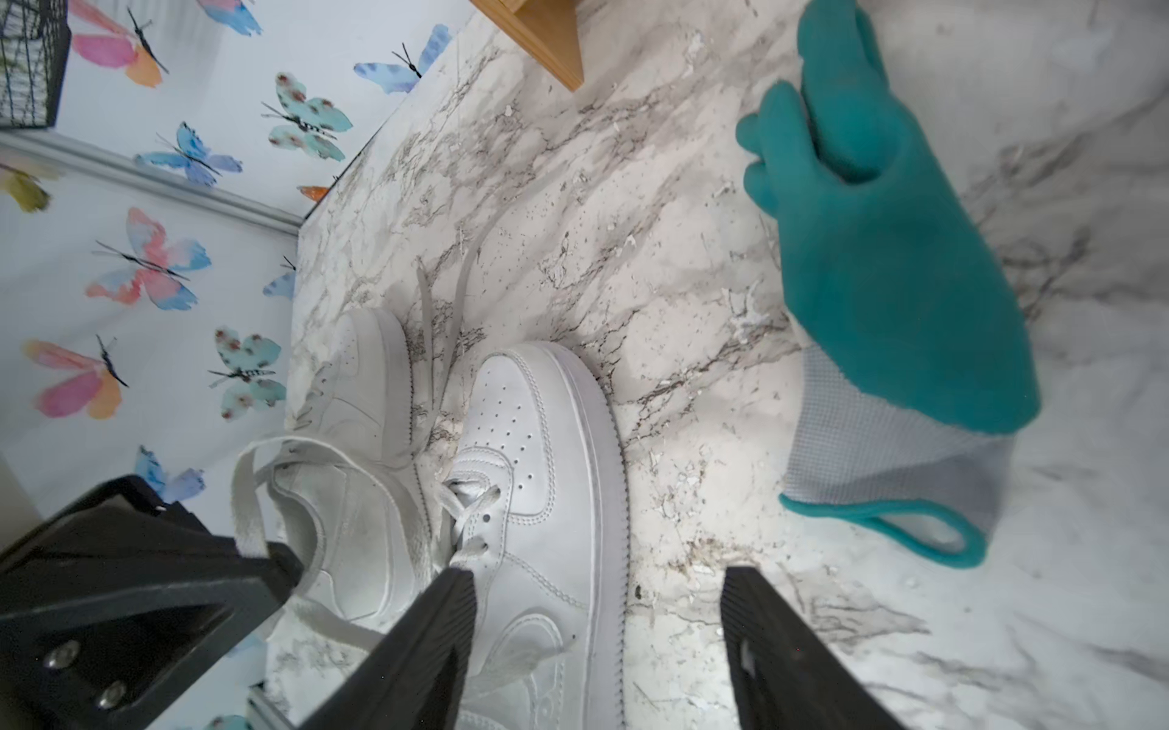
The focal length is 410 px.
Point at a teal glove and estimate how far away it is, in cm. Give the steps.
Position in the image: (898, 295)
Edge pixels: (785, 82), (969, 430)
Size in the image = √((969 − 785)² + (430 − 82)²) = 394 px
Actual size ≈ 13.6 cm
Distance from the camera = focal length × actual size / size in the image = 410 × 13.6 / 394 = 14.2 cm
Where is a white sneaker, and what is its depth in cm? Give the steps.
Position in the image: (533, 497)
Edge pixels: (455, 536), (628, 536)
Size in the image = 628 − 455 = 173 px
Actual size ≈ 9.2 cm
Distance from the camera = focal length × actual size / size in the image = 410 × 9.2 / 173 = 21.8 cm
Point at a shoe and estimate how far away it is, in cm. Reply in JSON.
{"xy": [343, 477], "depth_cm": 33.1}
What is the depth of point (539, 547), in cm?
20.7
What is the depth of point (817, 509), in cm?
16.1
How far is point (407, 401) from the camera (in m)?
0.403
